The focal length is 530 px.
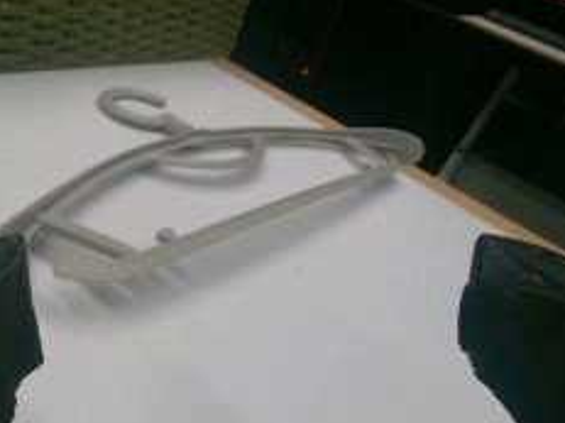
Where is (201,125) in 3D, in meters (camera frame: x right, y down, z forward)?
(-0.065, -0.068, 0.419)

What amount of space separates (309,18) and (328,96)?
0.295 meters

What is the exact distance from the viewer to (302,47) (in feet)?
6.809

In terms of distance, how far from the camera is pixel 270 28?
2053mm

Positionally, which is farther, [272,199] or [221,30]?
[221,30]

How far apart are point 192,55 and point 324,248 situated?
29.5cm

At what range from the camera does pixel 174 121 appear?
38.2cm

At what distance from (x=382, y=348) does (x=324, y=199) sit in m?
0.142

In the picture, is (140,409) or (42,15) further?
(42,15)

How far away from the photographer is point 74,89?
38.6 cm

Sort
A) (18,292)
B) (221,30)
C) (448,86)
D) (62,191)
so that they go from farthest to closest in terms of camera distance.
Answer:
(448,86) → (221,30) → (62,191) → (18,292)

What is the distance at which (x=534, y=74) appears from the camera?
3.673 ft

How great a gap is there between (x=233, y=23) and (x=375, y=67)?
144.2 cm

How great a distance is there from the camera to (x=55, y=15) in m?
0.376

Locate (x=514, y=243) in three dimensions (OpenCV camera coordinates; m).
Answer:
(0.039, 0.005, 0.097)

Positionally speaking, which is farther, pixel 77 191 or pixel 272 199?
pixel 272 199

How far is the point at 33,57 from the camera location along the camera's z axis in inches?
14.82

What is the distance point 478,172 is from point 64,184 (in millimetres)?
1637

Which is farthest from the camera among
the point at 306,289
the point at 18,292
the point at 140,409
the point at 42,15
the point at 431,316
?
the point at 42,15

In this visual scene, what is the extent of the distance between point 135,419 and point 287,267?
13.8 centimetres

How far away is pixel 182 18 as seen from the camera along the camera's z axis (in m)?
0.494

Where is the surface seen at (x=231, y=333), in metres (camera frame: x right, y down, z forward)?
(-0.023, 0.055, 0.237)

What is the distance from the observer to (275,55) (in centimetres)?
208.4
